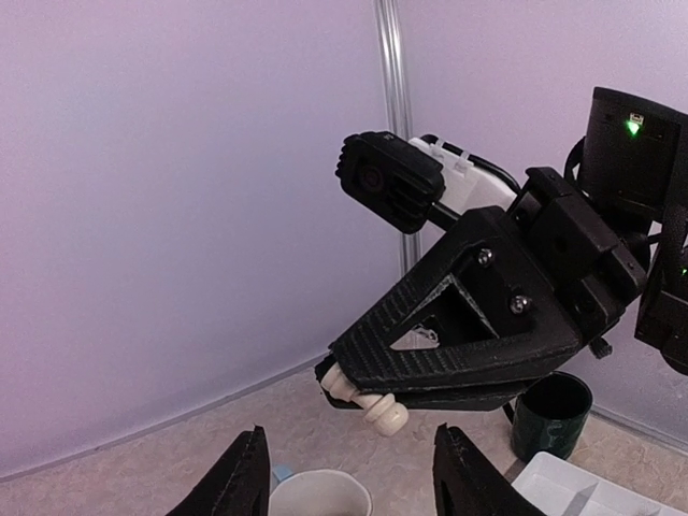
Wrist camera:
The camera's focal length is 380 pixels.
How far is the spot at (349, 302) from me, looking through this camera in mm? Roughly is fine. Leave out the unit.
698
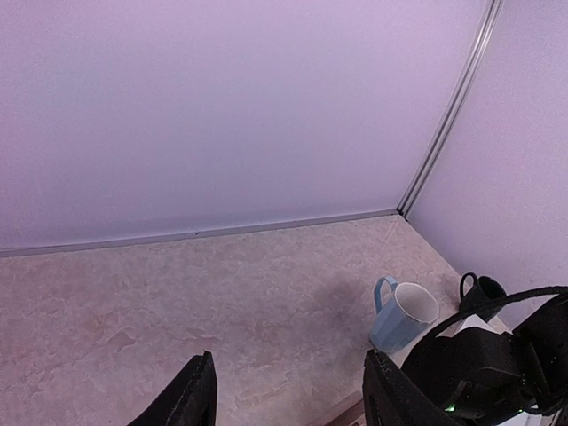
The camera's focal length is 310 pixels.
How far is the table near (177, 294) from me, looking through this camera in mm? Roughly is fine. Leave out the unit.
472
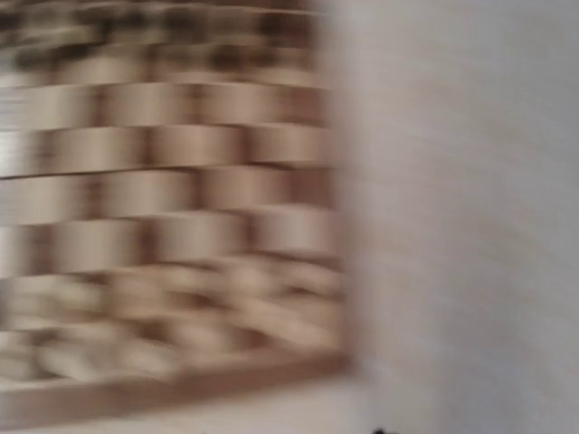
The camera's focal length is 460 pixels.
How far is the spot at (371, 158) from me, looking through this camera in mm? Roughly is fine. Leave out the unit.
341
